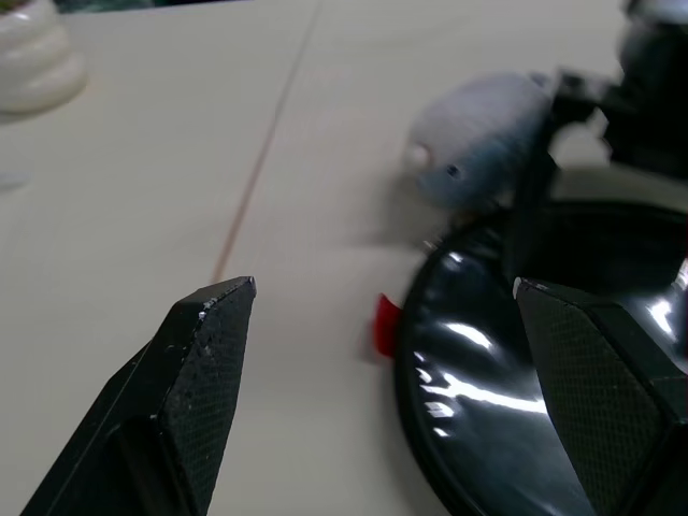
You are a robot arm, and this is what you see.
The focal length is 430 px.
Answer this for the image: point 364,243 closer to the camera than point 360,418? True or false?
False
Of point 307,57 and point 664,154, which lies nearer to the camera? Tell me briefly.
Point 664,154 is in front.
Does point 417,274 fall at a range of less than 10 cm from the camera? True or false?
False
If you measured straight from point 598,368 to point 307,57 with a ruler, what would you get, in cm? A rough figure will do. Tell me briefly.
I'd say 37 cm.
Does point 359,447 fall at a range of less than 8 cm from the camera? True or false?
False
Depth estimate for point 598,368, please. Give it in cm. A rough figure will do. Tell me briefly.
Roughly 7 cm from the viewpoint.
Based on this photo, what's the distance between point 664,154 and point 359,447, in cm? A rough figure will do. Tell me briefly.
Looks like 16 cm.
